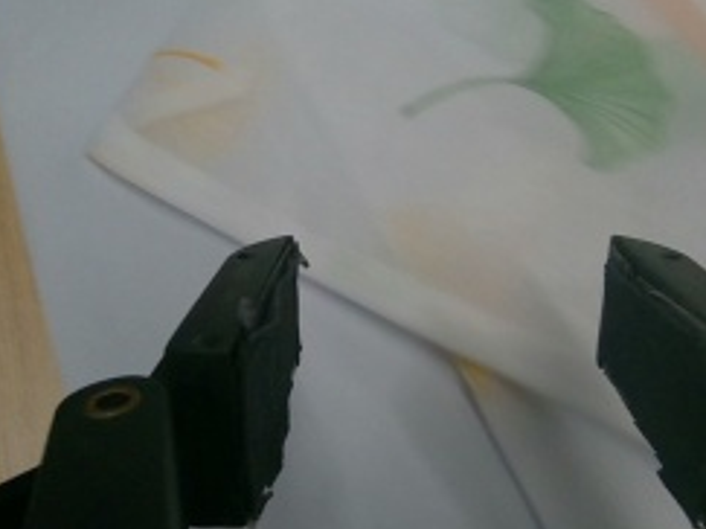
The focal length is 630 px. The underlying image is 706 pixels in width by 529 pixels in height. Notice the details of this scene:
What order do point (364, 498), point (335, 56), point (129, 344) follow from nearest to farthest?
point (364, 498) < point (129, 344) < point (335, 56)

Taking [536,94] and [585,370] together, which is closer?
[585,370]

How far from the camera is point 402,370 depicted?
134 mm

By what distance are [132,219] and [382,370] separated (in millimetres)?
74

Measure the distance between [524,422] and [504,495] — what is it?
0.049 feet

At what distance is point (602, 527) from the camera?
0.383ft

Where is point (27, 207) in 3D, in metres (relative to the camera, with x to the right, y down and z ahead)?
(-0.083, -0.015, 0.167)

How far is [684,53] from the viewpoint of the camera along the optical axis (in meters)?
0.156

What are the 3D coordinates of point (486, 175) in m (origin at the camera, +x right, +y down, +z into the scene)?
(0.032, -0.021, 0.148)

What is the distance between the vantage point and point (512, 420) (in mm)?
128

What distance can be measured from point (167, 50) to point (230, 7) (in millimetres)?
22

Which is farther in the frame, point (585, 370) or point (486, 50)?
point (486, 50)

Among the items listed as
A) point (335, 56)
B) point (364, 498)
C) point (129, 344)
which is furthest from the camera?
point (335, 56)

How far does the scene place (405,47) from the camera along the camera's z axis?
6.58 inches

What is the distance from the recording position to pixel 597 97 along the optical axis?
155 millimetres

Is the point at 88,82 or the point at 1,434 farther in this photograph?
the point at 88,82

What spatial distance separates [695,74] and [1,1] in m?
0.202

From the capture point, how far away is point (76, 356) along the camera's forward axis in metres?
0.148

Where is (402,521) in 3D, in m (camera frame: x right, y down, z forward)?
(0.010, 0.050, 0.123)

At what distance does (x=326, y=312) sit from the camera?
14.2 centimetres

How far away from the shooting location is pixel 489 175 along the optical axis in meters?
0.148

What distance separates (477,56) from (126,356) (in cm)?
11.3

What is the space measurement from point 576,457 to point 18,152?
15.9 cm
